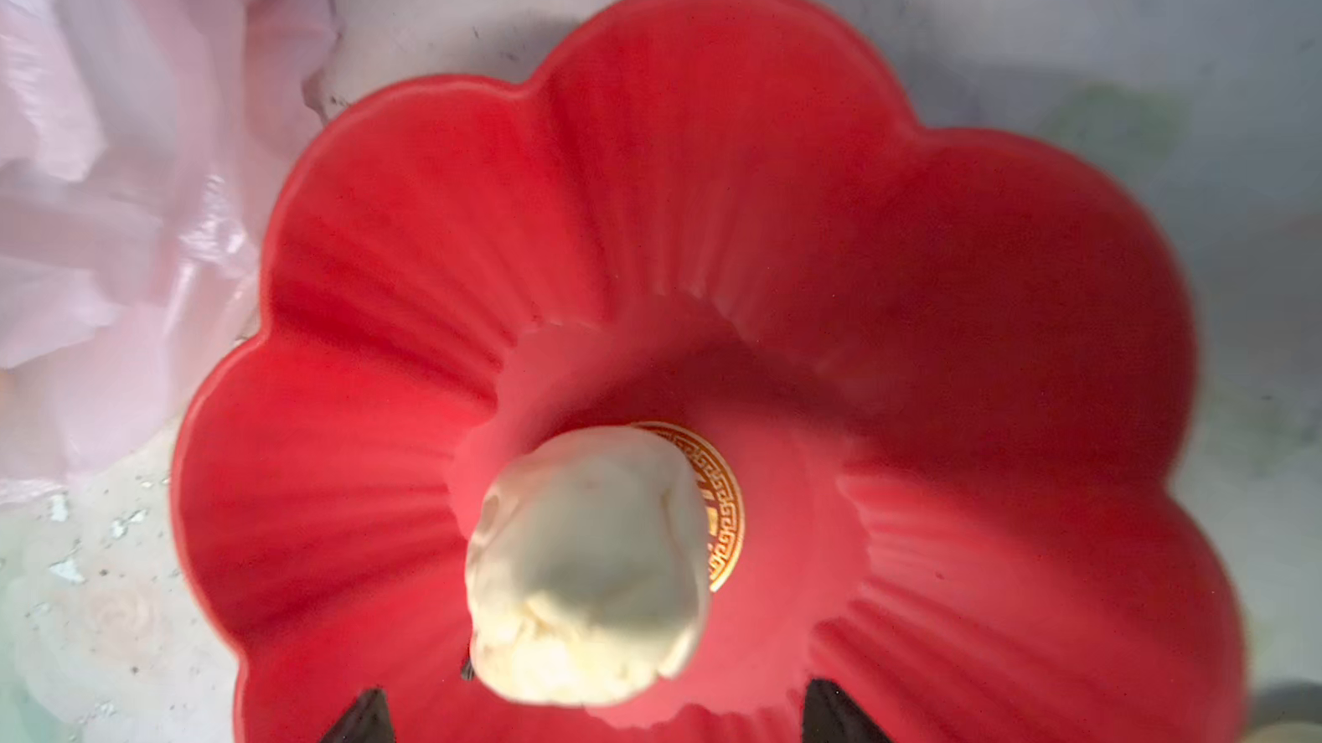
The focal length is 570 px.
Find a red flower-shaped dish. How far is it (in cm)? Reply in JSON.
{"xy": [643, 214], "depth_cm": 16.1}
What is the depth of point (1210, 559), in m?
0.117
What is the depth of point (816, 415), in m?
0.173
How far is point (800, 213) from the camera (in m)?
0.147
